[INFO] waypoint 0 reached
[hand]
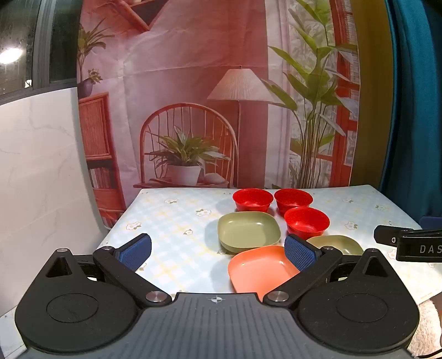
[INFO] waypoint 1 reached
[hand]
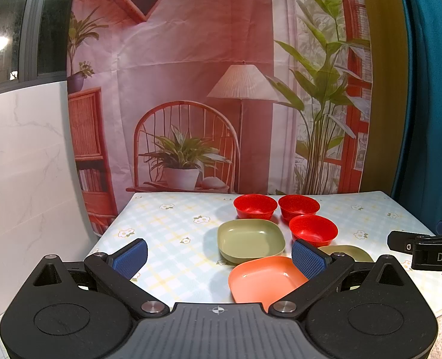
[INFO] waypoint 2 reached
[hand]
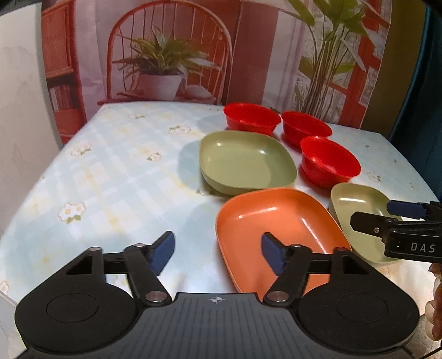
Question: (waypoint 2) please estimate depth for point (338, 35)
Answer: It's 16.1in away.

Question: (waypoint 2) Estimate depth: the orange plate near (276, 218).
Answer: That's 9.8in.

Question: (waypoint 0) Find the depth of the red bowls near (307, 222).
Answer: I'd estimate 19.7in.

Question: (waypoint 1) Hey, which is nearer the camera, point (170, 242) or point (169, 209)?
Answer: Pretty sure it's point (170, 242).

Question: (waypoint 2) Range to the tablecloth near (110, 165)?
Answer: Roughly 12.0in.

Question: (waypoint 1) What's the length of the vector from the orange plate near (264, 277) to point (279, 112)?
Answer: Around 21.6in.

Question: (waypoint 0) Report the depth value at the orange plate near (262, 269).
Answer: It's about 15.0in away.

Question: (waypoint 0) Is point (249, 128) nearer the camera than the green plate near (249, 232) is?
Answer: No

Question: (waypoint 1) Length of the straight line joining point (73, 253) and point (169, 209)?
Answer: Approximately 31.5in.

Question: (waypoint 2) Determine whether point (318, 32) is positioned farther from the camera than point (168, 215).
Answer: Yes

